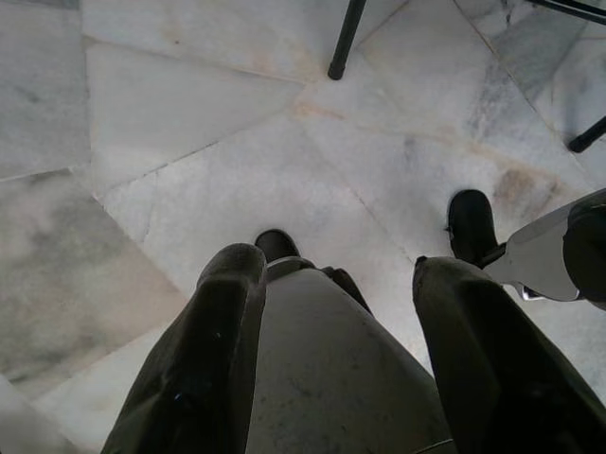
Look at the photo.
Point 339,144 lies at roughly 62.1 cm from the camera.
The z-distance from the camera to point 478,324 is 6.8 cm.
As far as I can tell, point 64,291 is 61.8 cm from the camera.
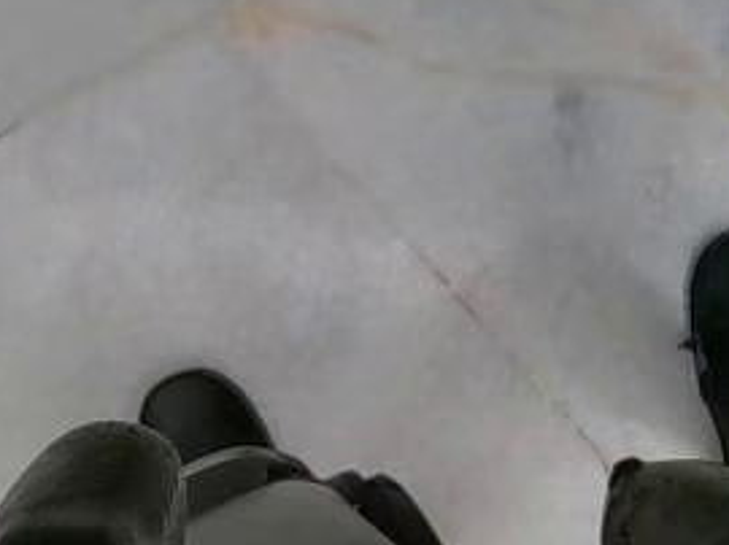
Point 652,74 lies at roughly 64.9 cm from the camera.
The z-distance from the camera to point 303,187 is 62.5 cm.
As far as I can tell, point 579,44 is 64.4 cm from the camera.
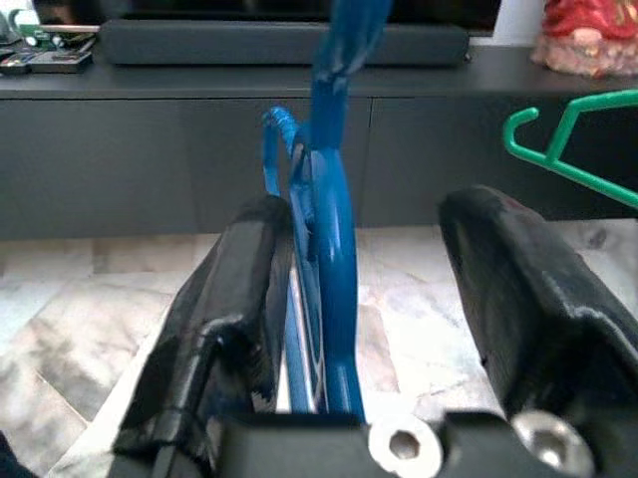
Point 385,192 lies at roughly 90.5 cm from the camera.
The z-distance from the camera to point 67,377 is 88.3 cm.
As far as I can tell, point 332,68 is 8.2 cm from the camera.
